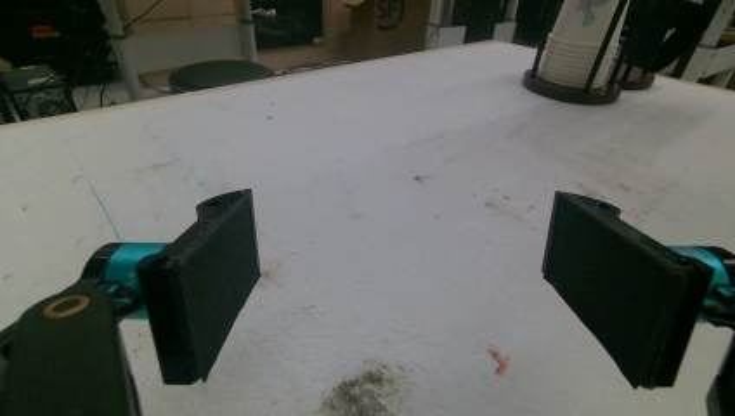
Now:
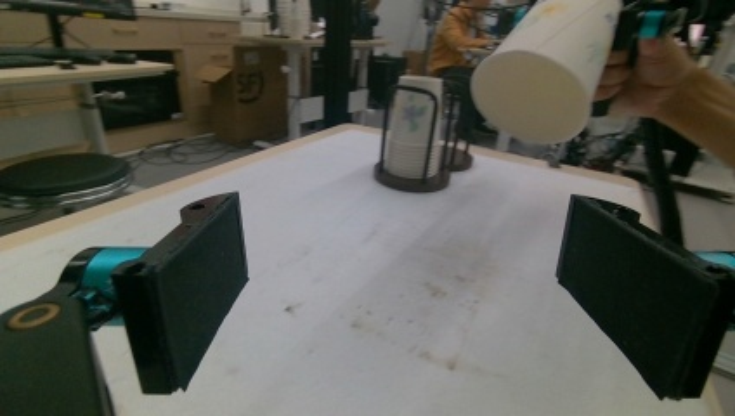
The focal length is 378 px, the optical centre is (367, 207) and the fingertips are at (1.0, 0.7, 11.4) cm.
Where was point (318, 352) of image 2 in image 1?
[446, 219]
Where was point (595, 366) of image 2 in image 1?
out of view
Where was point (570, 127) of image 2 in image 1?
out of view
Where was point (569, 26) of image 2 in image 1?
out of view
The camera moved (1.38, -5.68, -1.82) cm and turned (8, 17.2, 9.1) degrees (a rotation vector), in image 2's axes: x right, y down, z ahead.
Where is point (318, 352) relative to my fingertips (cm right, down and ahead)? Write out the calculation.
Same point in image 1: (446, 219)
Lens distortion: small
Corrected for the turn = (446, 219) rotated by (-8, -17.2, -9.1) degrees = (337, 268)
Parallax in y = 268 − 352 = -84 px
Pixels from centre = 268 − 207 = 61 px
Depth = (focal length × move down − pixels from centre × move ahead) / parallax = (378 × (-5.68) − 61 × (-1.82)) / (-84) = (-2147.04 − (-111.02)) / (-84) = -2036.02 / (-84) = 24.2 cm
Right of the camera = (x − centre x) × depth / focal length = (318 − 367) × 24.2 / 378 = -3.1 cm
Down from the camera = (y − centre y) × depth / focal length = (352 − 207) × 24.2 / 378 = 9.3 cm
Offset = (right, down, depth) − fingertips = (-3.1, 9.3, 24.2) − (1.0, 0.7, 11.4) = (-4.1, 8.6, 12.8) cm
Would closing now pinch that exact spot? no
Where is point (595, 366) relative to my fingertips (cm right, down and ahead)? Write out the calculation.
Same point in image 1: out of view, so can't triangulate
Depth ≈ 24.4 cm
Right of the camera ≈ 14.9 cm
Down from the camera ≈ 10.4 cm
Offset = (right, down, depth) − fingertips = (14.9, 10.4, 24.4) − (1.0, 0.7, 11.4) = (13.9, 9.7, 13.0) cm
Would closing now pinch that exact spot? no
